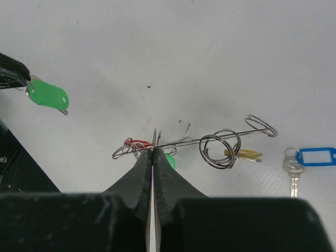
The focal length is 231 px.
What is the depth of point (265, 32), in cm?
32.7
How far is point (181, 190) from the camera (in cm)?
8.0
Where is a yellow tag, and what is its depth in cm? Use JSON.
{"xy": [246, 154], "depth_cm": 31.3}
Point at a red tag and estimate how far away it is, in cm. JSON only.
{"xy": [136, 142], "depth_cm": 37.5}
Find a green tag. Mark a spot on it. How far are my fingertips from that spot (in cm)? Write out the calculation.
Where the fingertips would meet: pixel (153, 153), depth ≈ 14.9 cm
Green tag: pixel (48, 96), depth ≈ 18.9 cm
Ahead = object depth − fingertip depth = 18.9 − 14.9 = 4.0 cm
Right of the fingertips ≈ -8.6 cm
Down from the fingertips ≈ -4.2 cm
Distance = √(ahead² + right² + down²) = √(4.0² + (-8.6)² + (-4.2)²) = 10.4 cm
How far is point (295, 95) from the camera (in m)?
0.301
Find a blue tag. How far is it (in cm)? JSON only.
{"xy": [318, 156], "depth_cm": 28.1}
